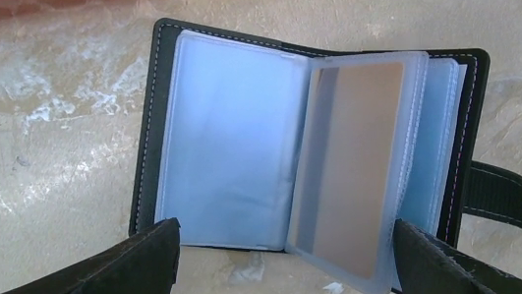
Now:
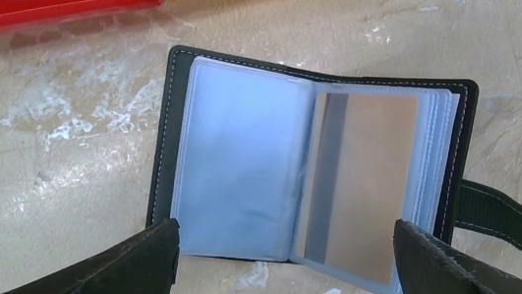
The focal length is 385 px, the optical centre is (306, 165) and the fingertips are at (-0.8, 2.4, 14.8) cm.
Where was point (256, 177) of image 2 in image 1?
[248, 161]
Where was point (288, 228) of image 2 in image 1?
[283, 215]
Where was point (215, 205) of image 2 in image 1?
[205, 192]
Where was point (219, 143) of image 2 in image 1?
[208, 125]
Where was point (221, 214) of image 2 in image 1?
[212, 202]
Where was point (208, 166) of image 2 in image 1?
[196, 151]
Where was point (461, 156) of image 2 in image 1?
[470, 136]
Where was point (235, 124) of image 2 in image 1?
[225, 105]
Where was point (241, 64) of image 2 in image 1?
[231, 39]
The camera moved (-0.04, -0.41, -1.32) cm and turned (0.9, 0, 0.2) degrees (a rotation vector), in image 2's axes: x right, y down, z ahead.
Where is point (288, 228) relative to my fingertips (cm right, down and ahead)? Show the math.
Match in image 1: (283, 215)
Lens distortion: small
Corrected for the turn = (283, 215) rotated by (-0.9, 0, -0.2) degrees = (283, 221)
Shift in y = 221 − 228 = -7 px, too small to triangulate
Depth by eye ≈ 19.9 cm
Right of the camera = (x − centre x) × depth / focal length = (288 − 306) × 19.9 / 385 = -0.9 cm
Down from the camera = (y − centre y) × depth / focal length = (228 − 165) × 19.9 / 385 = 3.3 cm
Offset = (right, down, depth) − fingertips = (-0.9, 3.3, 19.9) − (-0.8, 2.4, 14.8) = (-0.1, 0.9, 5.1) cm
Is that point where the fingertips would close? no
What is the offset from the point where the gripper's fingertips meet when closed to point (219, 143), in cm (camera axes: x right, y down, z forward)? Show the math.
Match in image 1: (208, 125)
Lens distortion: small, but the point shifts too little to triangulate reliably
Depth by eye ≈ 18.7 cm
Right of the camera = (x − centre x) × depth / focal length = (219 − 306) × 18.7 / 385 = -4.2 cm
Down from the camera = (y − centre y) × depth / focal length = (143 − 165) × 18.7 / 385 = -1.1 cm
Offset = (right, down, depth) − fingertips = (-4.2, -1.1, 18.7) − (-0.8, 2.4, 14.8) = (-3.4, -3.5, 3.9) cm
Is that point where the fingertips would close? no
